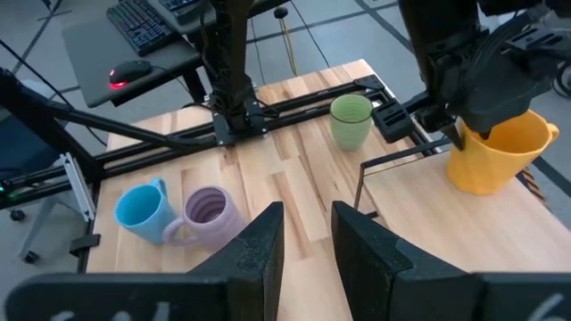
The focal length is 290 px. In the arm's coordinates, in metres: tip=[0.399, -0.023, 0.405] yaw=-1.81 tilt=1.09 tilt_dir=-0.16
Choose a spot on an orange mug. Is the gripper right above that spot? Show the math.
Orange mug: at (495, 156)
Going straight down, the gripper lands: below the picture
Gap right in the picture ~ 0.208 m
Gap up in the picture ~ 0.164 m
Picture right, in the arm's axes = (cos(yaw), sin(yaw)) = (cos(-1.81), sin(-1.81)) = (-0.237, -0.972)
Picture up, in the arm's axes = (-sin(yaw), cos(yaw)) = (0.972, -0.237)
Move = gap right * picture right + gap up * picture up = 0.208 * (-0.237, -0.972) + 0.164 * (0.972, -0.237) = (0.110, -0.241) m
Target = tip + move = (0.399, -0.023) + (0.110, -0.241) = (0.509, -0.264) m
Length of the move = sqrt(0.110**2 + (-0.241)**2) = 0.265 m
Lined up (within 0.02 m)? 0.265 >= 0.02, so no
